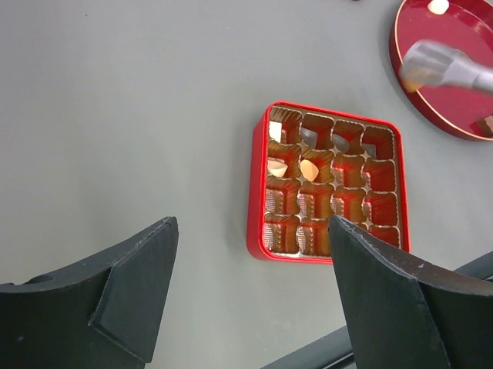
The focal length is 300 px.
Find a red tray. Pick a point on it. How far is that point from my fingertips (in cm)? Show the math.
Where the fingertips would meet: at (252, 223), depth: about 14.9 cm
Red tray: at (358, 184), depth: about 38.8 cm
Forward = object depth - fingertip depth = 38.8 - 14.9 = 23.9 cm
Right of the fingertips: about 13.9 cm
Down from the fingertips: about -1.9 cm
Straight-line distance = sqrt(forward^2 + right^2 + down^2) = sqrt(23.9^2 + 13.9^2 + (-1.9)^2) = 27.7 cm
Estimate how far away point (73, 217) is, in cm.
31.9
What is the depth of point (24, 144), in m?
0.324
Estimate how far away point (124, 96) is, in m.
0.365
